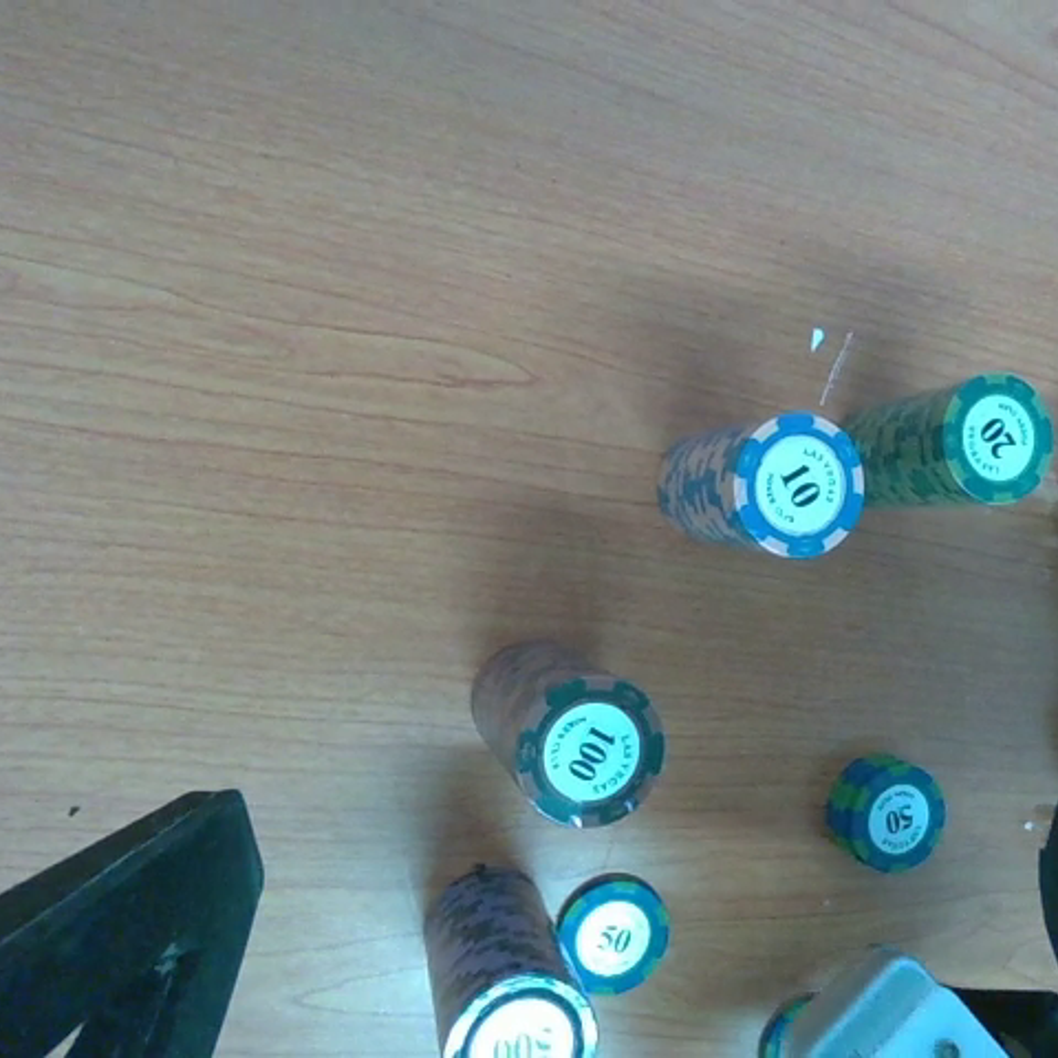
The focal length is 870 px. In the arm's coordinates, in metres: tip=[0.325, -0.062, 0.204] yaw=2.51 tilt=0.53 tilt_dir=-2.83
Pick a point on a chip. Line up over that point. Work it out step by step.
Chip: at (616, 926)
Spot straight below the gripper: (456, 636)
Gap right in the image ≈ 0.053 m
Gap up in the image ≈ -0.101 m
Image right, in the arm's axes = (cos(yaw), sin(yaw)) = (cos(2.51), sin(2.51)) = (-0.807, 0.590)
Image up, in the arm's axes = (-sin(yaw), cos(yaw)) = (-0.590, -0.807)
Move = gap right × image right + gap up × image up = 0.053 × (-0.807, 0.590) + (-0.101) × (-0.590, -0.807) = (0.017, 0.113) m
Target = tip + move = (0.325, -0.062) + (0.017, 0.113) = (0.342, 0.051) m
Length of the move = √(0.017² + 0.113²) = 0.114 m
Lined up already (within 0.02 m)? 0.114 ≥ 0.02, so no
